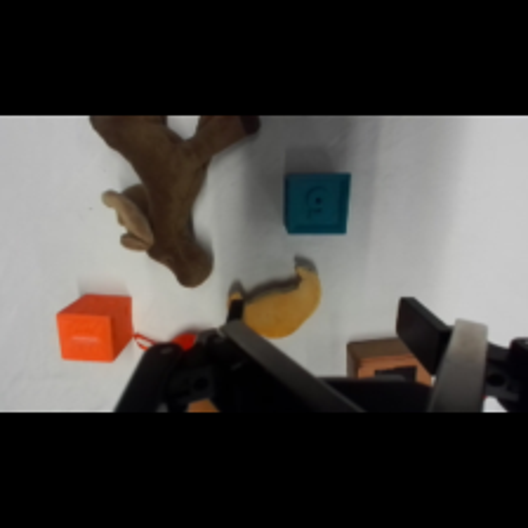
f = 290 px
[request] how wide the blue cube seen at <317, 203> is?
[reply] roughly 6 cm
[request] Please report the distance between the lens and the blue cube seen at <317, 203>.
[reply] roughly 27 cm
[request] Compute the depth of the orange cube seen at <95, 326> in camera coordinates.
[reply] roughly 30 cm
